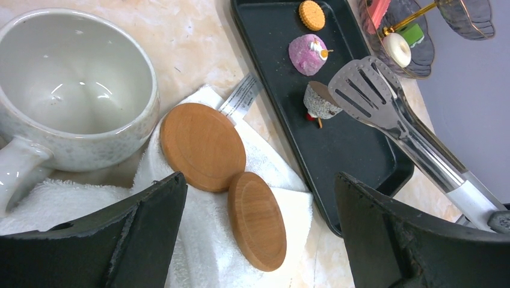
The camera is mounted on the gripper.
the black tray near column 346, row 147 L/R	right
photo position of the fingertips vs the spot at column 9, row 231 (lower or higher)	higher
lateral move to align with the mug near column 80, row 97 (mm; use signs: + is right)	-145
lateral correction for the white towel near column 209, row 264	left
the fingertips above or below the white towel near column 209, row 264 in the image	above
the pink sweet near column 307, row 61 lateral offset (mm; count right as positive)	64
